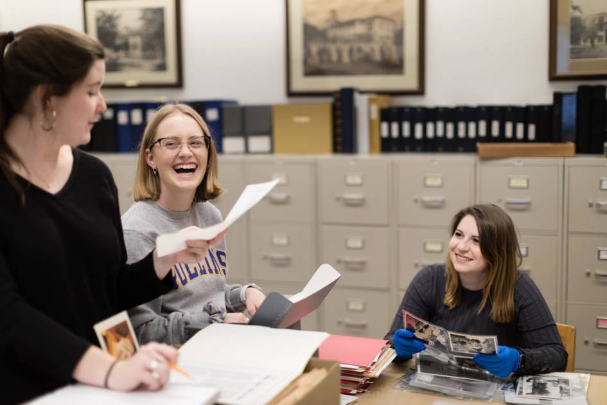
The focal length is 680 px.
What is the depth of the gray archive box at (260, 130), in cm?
427.0
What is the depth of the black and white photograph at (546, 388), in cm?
181.9
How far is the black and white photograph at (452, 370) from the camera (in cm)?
192.3
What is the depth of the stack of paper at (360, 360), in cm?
185.4
